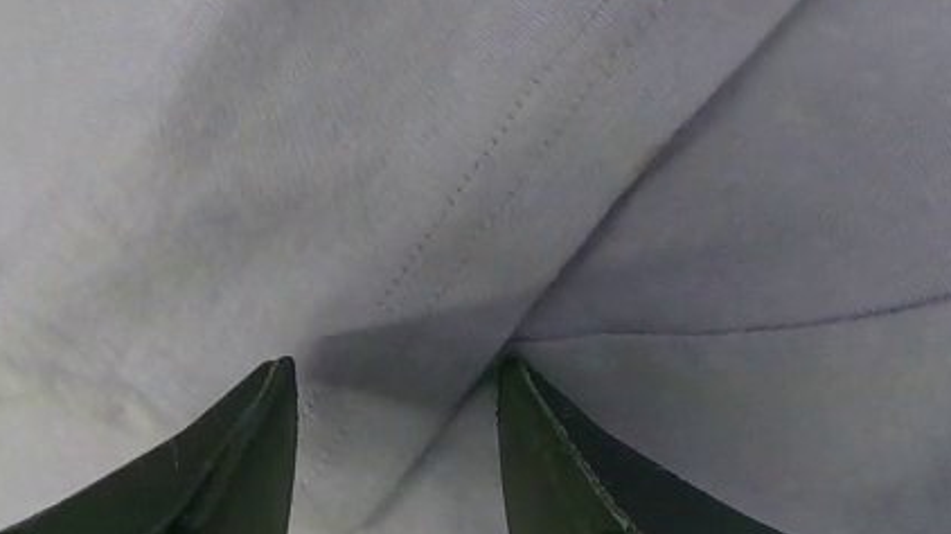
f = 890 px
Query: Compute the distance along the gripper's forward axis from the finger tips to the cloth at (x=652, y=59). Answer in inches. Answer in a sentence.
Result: The fingertips would draw level with the cloth after a forward move of 0.9 inches.
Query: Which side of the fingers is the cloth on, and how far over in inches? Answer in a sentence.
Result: The horizontal offset in the image from the tool tip to the cloth is 1.5 inches to the right.
